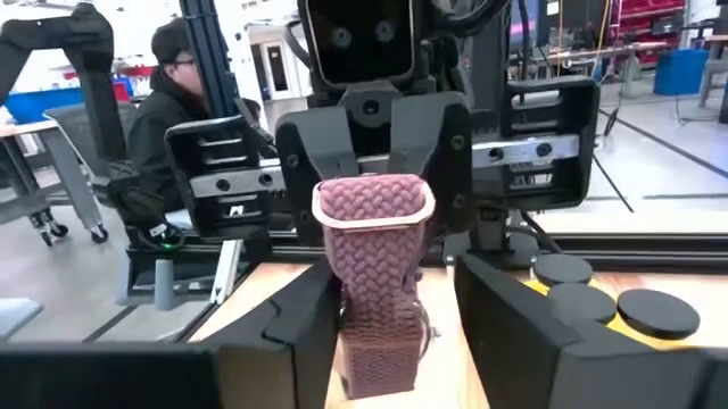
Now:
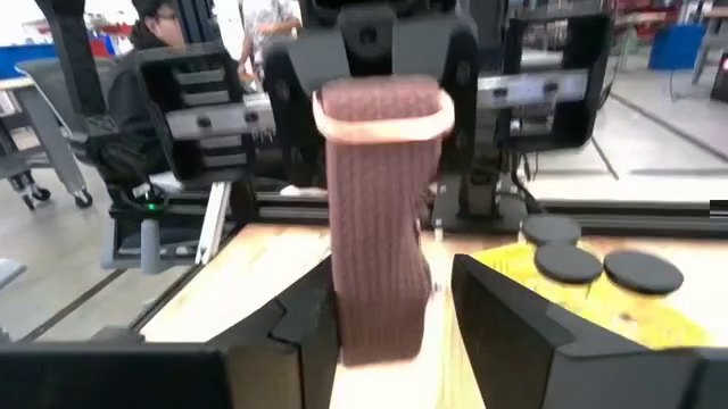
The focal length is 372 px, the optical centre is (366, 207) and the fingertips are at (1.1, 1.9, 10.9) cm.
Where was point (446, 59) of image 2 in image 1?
[441, 129]
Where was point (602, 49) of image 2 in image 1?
[590, 117]
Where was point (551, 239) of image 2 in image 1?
[562, 279]
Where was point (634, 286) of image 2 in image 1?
[650, 331]
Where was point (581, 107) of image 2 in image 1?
[576, 165]
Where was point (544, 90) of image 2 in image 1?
[538, 151]
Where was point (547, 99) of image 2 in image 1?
[542, 158]
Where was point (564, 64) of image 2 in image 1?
[557, 128]
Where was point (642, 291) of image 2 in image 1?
[658, 336]
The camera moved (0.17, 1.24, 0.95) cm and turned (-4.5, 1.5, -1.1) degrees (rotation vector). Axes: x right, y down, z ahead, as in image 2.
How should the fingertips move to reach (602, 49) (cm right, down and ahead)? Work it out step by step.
Same point in image 1: (590, 117)
Lens distortion: small
Corrected for the turn = (590, 117) rotated by (4.5, -1.5, 1.1) degrees = (584, 91)
Shift in y = 91 - 49 = 42 px
Pixels from centre = 91 - 207 = -116 px
Depth = (focal length * move down - pixels from centre * move ahead) / shift = (372 * 1.24 - (-116) * 0.95) / 42 = (461.28 - (-110.2)) / 42 = 571.48 / 42 = 13.6 cm
Right of the camera = (x - centre x) * depth / focal length = (602 - 366) * 13.6 / 372 = 8.6 cm
Down from the camera = (y - centre y) * depth / focal length = (49 - 207) * 13.6 / 372 = -5.8 cm
From the fingertips = (right, down, depth) - fingertips = (8.6, -5.8, 13.6) - (1.1, 1.9, 10.9) = (7.5, -7.7, 2.7) cm
Is that point where the fingertips would close? no
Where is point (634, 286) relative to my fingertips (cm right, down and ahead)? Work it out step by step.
Same point in image 1: (650, 331)
Lens distortion: small, but there's too little parallax to triangulate reliably
Depth by eye: about 24.6 cm
Right of the camera: about 18.0 cm
Down from the camera: about 5.3 cm
From the fingertips = (right, down, depth) - fingertips = (18.0, 5.3, 24.6) - (1.1, 1.9, 10.9) = (16.9, 3.4, 13.7) cm
Is that point where the fingertips would close? no
